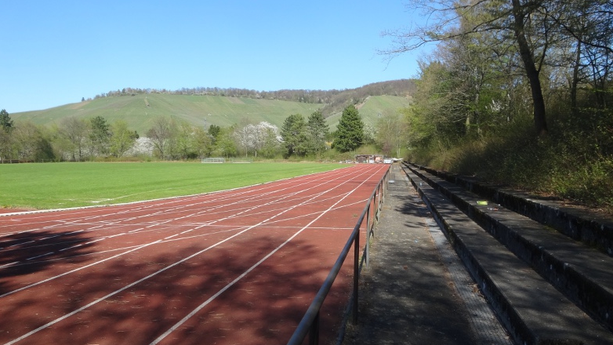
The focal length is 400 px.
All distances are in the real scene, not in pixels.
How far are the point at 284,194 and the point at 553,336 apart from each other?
17.1 m

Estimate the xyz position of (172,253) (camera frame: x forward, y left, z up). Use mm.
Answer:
(7542, 2534, -1534)

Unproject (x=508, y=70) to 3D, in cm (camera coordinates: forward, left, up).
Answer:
(1588, -794, 401)

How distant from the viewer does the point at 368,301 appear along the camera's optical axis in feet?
14.3

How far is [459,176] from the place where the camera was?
1549 cm

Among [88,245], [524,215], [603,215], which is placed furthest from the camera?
[88,245]

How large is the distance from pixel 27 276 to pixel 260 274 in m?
3.67

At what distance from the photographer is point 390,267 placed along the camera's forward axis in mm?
5706

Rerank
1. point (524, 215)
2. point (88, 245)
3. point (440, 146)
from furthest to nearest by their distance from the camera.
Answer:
point (440, 146) > point (88, 245) > point (524, 215)

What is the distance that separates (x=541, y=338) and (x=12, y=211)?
16776 mm

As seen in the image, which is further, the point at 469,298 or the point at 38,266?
the point at 38,266

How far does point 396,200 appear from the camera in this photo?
15.0m

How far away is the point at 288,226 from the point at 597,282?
313 inches

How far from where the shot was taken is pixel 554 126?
33.0ft

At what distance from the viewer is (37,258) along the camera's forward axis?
7432 millimetres

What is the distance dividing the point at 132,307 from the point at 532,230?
202 inches

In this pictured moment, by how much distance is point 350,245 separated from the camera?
11.1 feet

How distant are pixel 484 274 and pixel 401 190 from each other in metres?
15.4

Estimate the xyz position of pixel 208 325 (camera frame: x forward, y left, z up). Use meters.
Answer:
(4.22, 1.04, -1.62)

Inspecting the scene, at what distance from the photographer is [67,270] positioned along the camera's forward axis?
650 centimetres

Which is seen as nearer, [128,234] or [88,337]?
[88,337]

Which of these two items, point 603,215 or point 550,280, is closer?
point 550,280

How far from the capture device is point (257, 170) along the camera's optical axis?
47748 millimetres
